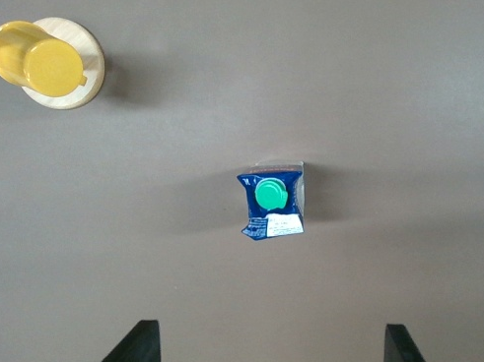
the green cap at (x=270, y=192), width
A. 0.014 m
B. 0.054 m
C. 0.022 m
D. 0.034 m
D
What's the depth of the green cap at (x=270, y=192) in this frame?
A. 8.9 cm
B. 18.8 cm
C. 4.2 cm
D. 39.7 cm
D
